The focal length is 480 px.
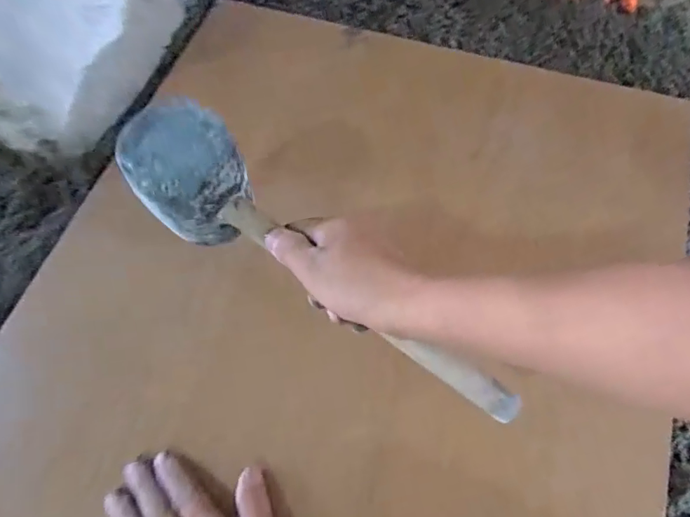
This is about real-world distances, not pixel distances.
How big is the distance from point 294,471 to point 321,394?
0.213 ft

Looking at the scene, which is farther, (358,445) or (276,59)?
(276,59)

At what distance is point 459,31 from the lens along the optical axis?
58.7 centimetres

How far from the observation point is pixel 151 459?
1.333 feet

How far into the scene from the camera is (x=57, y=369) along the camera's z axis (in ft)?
1.459

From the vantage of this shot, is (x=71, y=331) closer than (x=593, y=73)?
Yes

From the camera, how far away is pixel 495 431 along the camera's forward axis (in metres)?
0.393

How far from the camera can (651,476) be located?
361mm

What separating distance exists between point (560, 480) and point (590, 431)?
47 mm

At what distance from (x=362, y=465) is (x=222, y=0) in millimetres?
585

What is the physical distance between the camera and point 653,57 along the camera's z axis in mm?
540

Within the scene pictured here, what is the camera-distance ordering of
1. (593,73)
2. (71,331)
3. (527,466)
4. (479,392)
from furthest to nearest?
(593,73), (71,331), (527,466), (479,392)

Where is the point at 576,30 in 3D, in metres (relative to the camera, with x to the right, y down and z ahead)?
(0.282, -0.278, 0.556)

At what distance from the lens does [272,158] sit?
1.574ft

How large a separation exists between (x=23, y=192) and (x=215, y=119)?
1.095 ft

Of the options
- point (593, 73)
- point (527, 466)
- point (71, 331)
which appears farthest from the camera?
point (593, 73)

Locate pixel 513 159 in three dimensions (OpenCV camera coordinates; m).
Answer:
(0.181, -0.106, 0.494)

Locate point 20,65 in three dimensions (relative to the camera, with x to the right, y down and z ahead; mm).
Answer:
(-282, -170, 447)

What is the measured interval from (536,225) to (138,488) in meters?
0.422

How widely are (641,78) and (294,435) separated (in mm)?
548

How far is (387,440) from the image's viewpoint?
0.400 meters

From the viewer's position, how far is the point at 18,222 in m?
0.550
